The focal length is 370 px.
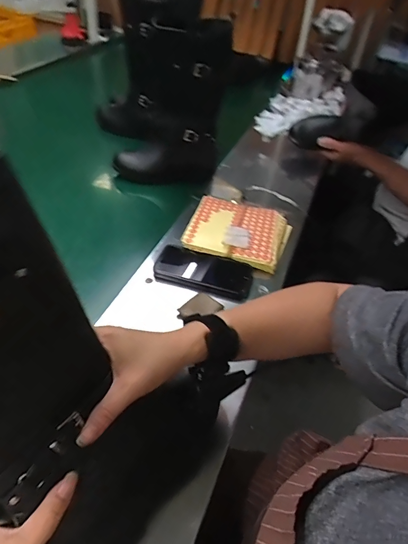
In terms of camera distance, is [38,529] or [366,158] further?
[366,158]

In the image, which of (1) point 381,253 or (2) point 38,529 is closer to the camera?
(2) point 38,529

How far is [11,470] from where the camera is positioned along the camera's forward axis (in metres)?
0.28

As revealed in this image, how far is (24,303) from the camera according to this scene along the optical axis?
24.4 cm

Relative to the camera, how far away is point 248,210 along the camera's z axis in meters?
0.78

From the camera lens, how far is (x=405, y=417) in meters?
0.27

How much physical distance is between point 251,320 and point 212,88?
1.781ft

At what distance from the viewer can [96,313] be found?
69.6 centimetres

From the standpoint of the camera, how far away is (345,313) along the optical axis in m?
0.39

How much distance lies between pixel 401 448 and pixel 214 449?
26.3cm

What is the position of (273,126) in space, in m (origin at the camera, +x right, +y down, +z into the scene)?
(0.221, -0.462, 1.189)

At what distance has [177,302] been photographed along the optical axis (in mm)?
653

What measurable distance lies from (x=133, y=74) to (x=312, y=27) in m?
0.68

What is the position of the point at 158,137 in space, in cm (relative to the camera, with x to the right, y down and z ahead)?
(-11.8, -35.0, 97.6)

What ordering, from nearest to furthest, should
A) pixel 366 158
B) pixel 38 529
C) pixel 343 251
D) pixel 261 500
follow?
pixel 38 529, pixel 261 500, pixel 366 158, pixel 343 251

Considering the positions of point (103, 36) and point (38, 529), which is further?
point (103, 36)

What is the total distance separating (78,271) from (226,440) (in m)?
0.42

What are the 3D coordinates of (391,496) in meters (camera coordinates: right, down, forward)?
(0.121, 0.145, 0.242)

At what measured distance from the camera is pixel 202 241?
0.69 meters

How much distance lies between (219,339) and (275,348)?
84mm

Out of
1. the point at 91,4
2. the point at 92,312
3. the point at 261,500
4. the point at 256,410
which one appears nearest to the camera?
the point at 261,500

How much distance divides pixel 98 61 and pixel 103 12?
220mm

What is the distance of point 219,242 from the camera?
27.04 inches
